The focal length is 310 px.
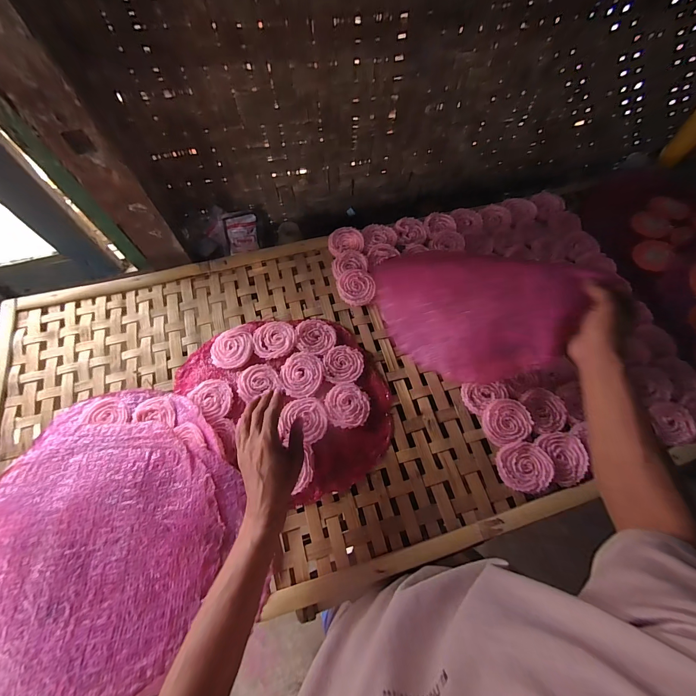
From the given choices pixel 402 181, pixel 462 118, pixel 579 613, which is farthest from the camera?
pixel 402 181

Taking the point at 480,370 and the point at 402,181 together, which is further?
the point at 402,181

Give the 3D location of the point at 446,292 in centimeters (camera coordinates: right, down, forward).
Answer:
(16.0, -9.0, 50.5)

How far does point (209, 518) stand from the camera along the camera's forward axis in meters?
0.43

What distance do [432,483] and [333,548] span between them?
0.17 meters

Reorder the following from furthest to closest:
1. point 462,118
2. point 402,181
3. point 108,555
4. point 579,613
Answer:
1. point 402,181
2. point 462,118
3. point 108,555
4. point 579,613

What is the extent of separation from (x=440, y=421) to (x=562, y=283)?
278 millimetres

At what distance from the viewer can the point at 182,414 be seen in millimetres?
506

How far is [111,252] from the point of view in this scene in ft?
2.22

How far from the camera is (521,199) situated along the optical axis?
0.69 m

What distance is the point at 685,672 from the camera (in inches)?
6.86

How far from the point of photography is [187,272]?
0.62 m

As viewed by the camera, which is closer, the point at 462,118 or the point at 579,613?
the point at 579,613

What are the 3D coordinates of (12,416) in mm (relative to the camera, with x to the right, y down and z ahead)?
(-545, 112, 503)

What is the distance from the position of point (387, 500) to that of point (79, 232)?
0.76m

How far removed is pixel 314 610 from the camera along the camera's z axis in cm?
42.1

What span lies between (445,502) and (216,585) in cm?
32.0

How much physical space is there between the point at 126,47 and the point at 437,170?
0.64 m

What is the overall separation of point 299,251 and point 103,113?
1.255 ft

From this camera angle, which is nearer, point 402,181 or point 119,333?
point 119,333

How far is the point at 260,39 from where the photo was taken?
1.593ft

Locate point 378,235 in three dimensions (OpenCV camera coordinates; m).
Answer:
(0.065, -0.239, 0.660)

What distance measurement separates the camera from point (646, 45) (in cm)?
61.0
